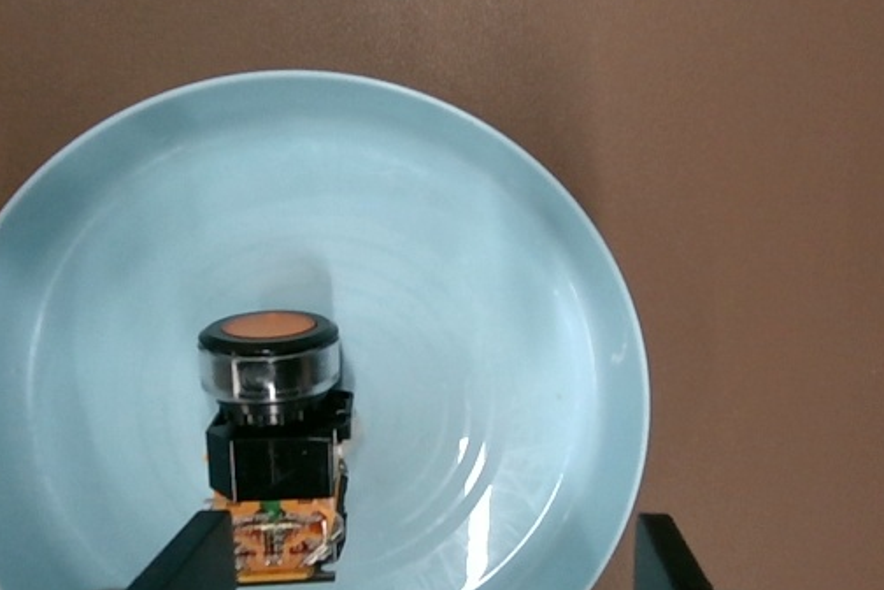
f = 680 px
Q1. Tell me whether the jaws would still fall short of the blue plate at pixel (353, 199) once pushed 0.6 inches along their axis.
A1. Yes.

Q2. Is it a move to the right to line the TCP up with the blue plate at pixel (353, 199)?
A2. No.

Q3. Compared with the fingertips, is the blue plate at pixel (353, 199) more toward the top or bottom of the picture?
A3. Top.

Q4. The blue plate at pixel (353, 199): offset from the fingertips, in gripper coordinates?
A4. 0.9 inches left / 3.4 inches up / 1.2 inches forward.

